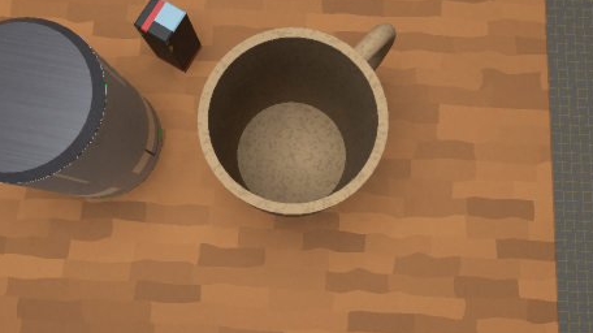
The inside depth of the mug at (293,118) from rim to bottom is 10.5 cm.
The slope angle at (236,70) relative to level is 90°.
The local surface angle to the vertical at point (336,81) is 1°.
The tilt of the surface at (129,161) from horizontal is 90°.
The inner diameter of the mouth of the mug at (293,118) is 7.3 cm.
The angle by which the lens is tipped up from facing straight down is 7°.
